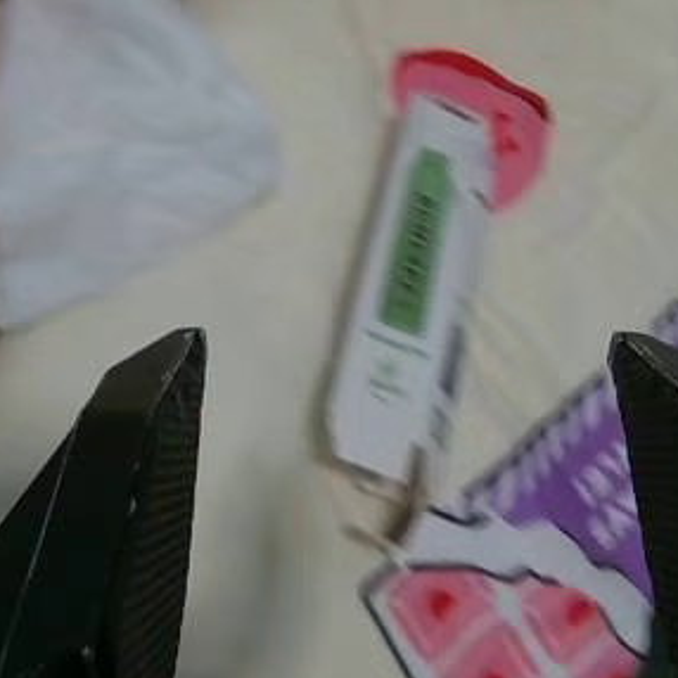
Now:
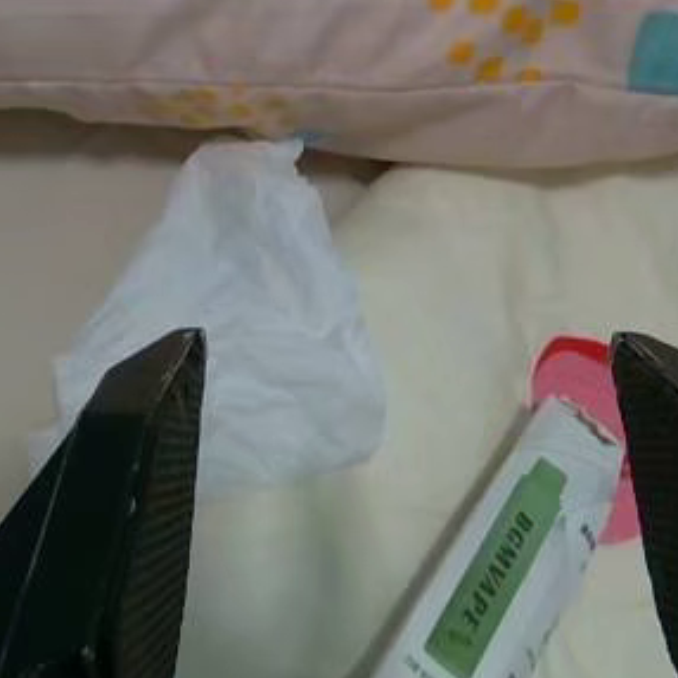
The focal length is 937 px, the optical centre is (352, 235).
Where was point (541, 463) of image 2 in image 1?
[424, 152]
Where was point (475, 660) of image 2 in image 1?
[422, 318]
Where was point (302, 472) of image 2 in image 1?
[221, 217]
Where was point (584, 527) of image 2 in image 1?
[477, 193]
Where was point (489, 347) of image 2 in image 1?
[347, 74]
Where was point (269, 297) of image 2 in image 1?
[137, 73]
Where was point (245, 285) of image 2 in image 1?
[111, 70]
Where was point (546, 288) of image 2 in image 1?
[380, 13]
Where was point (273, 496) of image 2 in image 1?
[202, 246]
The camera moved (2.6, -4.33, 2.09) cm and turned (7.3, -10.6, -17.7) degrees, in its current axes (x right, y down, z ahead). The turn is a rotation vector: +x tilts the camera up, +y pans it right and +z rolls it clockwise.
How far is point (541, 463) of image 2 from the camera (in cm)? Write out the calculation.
Same point in image 1: (424, 152)
Lens distortion: small
Without the rotation = (424, 152) rotated by (-7.3, 10.6, 17.7) degrees = (604, 323)
Disparity in y = 323 - 463 = -140 px
Pixels from centre = 323 - 235 = 88 px
Depth = (focal length * move down - pixels from centre * move ahead) / disparity = (937 * (-4.33) - 88 * 2.09) / (-140) = (-4057.21 - 183.92) / (-140) = -4241.13 / (-140) = 30.3 cm
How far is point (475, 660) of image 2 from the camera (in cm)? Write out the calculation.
Same point in image 1: (422, 318)
Lens distortion: small
Without the rotation = (422, 318) rotated by (-7.3, 10.6, 17.7) degrees = (552, 489)
Disparity in y = 489 - 660 = -171 px
Pixels from centre = 489 - 235 = 254 px
Depth = (focal length * move down - pixels from centre * move ahead) / disparity = (937 * (-4.33) - 254 * 2.09) / (-171) = (-4057.21 - 530.86) / (-171) = -4588.07 / (-171) = 26.8 cm
